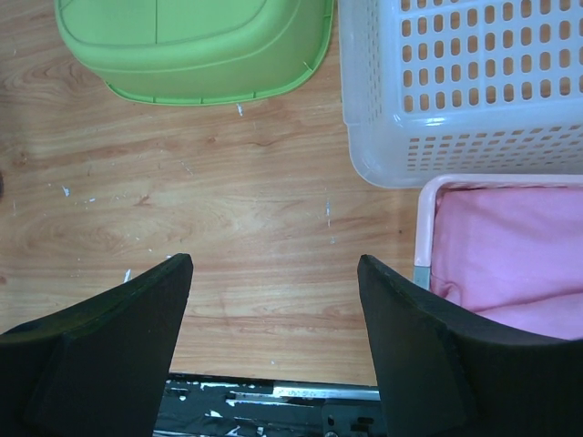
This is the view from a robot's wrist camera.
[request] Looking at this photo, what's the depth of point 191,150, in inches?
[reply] That's 15.2 in.
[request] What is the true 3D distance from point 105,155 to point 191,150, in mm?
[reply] approx 118 mm
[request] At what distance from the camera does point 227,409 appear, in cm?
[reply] Somewhere near 39.8 cm.
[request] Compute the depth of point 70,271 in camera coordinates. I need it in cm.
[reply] Roughly 44.7 cm from the viewpoint.
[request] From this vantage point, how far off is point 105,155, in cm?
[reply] Roughly 41.9 cm.
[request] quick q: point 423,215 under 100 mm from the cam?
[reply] No
